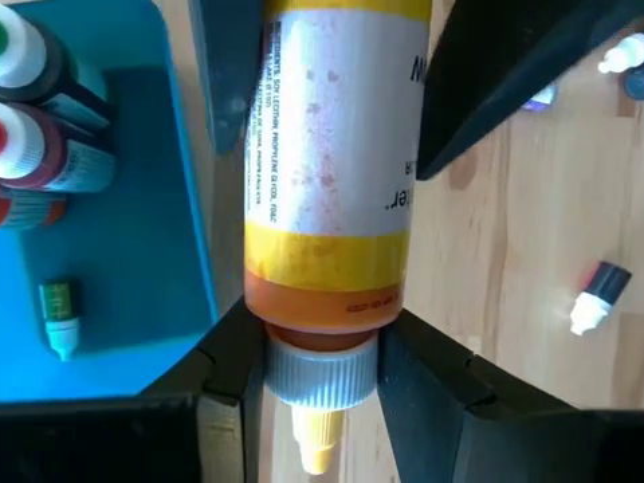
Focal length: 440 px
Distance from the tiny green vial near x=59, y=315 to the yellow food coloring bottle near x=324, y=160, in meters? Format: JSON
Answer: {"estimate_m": 0.224}
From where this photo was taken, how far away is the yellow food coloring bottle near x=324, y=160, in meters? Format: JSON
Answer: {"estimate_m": 0.075}
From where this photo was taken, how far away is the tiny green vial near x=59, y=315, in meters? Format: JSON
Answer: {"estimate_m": 0.234}
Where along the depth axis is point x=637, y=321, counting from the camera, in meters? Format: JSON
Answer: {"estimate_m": 0.303}
